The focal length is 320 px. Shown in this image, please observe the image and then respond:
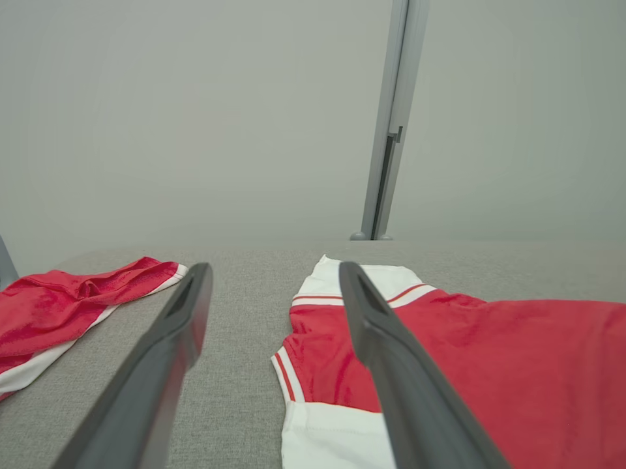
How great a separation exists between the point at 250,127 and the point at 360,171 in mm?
280

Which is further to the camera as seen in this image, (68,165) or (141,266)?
(68,165)

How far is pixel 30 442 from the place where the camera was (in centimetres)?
19.2

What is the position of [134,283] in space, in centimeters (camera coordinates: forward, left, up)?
(34.1, 20.2, -5.5)

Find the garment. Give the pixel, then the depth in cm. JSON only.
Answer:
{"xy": [518, 365], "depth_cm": 27.6}

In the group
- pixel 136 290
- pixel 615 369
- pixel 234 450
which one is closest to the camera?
pixel 234 450

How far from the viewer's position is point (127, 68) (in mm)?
634

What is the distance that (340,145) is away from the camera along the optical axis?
0.76 m

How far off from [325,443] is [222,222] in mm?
669

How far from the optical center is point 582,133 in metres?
0.78

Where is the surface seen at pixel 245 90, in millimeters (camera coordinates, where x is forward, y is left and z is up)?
(681, 145, 308)

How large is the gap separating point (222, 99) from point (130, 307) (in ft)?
1.69

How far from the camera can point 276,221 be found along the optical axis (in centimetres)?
81.9

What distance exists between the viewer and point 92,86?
2.095 feet

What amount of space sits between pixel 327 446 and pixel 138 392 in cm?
18.7

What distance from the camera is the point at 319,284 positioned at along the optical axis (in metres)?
0.37

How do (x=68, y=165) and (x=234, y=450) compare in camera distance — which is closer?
(x=234, y=450)

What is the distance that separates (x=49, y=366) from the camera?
249 mm
